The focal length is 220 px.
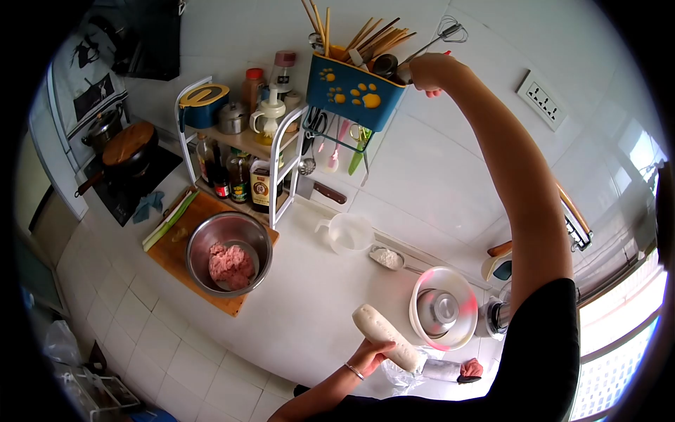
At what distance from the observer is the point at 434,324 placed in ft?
2.08

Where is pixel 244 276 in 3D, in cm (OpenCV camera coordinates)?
(-28.9, 17.4, 56.2)

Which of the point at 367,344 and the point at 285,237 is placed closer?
the point at 367,344

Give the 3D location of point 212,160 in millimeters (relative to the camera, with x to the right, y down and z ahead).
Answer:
(-450, -190, 627)

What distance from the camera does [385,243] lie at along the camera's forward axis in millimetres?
813

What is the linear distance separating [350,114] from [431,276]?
58.6cm

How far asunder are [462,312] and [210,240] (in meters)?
0.93

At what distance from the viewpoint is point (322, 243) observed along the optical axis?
738 mm

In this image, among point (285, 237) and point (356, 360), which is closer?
point (356, 360)

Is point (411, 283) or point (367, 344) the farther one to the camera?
point (411, 283)

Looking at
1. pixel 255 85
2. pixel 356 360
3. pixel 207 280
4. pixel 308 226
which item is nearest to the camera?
pixel 356 360

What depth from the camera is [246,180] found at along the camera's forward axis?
0.63 metres

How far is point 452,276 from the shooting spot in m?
0.74

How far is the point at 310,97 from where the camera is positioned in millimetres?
414

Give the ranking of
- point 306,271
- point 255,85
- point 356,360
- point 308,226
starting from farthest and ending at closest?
point 308,226
point 306,271
point 255,85
point 356,360

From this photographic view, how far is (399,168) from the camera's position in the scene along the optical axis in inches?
26.24

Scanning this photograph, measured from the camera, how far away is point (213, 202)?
684 mm

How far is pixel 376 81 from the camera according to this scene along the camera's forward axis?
0.34 m

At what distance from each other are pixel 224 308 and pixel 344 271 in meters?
0.41

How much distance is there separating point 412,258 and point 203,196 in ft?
2.75

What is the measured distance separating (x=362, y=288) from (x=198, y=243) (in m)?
0.54

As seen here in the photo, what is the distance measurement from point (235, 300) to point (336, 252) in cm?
36.4

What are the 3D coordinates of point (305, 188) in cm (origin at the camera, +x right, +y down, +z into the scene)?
(-13.6, -9.8, 76.0)
